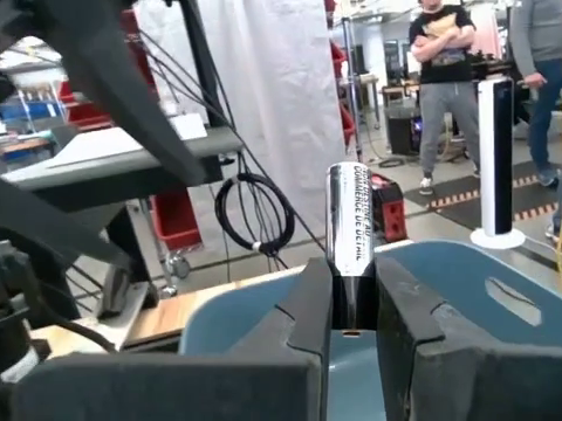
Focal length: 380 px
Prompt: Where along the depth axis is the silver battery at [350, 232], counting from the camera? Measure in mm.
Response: 107 millimetres.

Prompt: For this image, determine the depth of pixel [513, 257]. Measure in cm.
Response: That's 193.9 centimetres.

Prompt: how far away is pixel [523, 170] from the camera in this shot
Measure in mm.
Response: Its depth is about 3224 millimetres.

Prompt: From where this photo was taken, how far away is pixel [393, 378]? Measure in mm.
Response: Somewhere near 75 millimetres.

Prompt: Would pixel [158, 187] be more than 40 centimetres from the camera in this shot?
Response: Yes

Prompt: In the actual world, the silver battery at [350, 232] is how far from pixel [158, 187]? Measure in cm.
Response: 56.2 centimetres or so.

